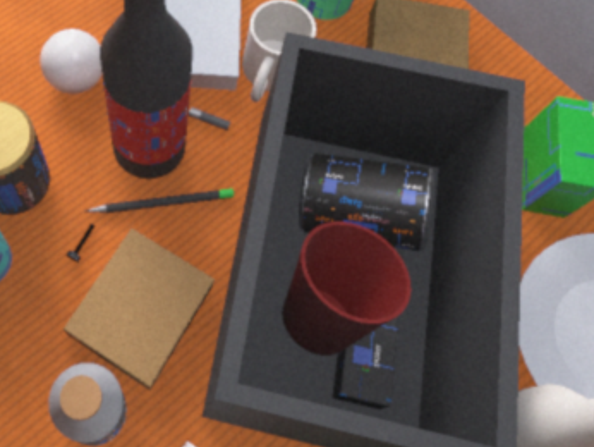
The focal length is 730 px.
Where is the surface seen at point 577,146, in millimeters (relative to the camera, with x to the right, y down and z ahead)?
(255, -75, 723)

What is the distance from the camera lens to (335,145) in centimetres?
76.8

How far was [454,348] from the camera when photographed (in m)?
0.645

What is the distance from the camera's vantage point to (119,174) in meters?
0.721

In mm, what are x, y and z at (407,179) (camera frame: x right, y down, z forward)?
(92, -40, 648)

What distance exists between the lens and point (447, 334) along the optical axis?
0.667m

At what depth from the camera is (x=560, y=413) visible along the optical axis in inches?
21.43

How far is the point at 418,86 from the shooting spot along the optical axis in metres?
0.639

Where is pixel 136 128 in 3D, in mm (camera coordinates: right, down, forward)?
(-138, -82, 613)

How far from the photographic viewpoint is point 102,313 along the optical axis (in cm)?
64.2

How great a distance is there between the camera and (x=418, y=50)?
782 millimetres

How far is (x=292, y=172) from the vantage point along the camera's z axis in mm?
752
